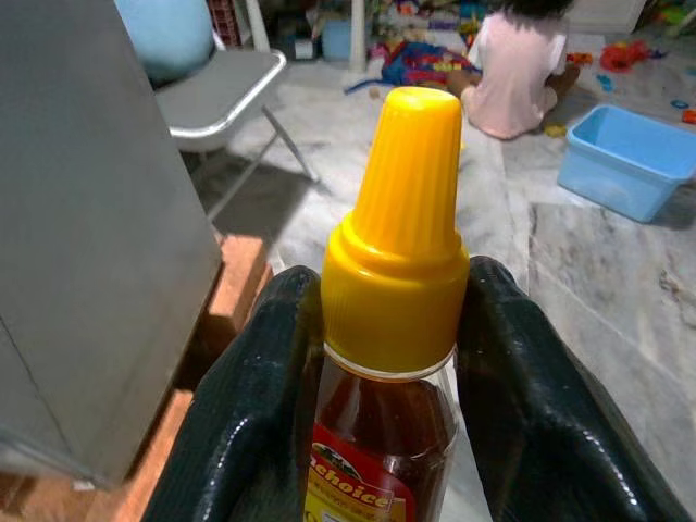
- how far point (x=363, y=421) from the sauce bottle at (x=397, y=219)
Use inches. Number only.
= 1.8
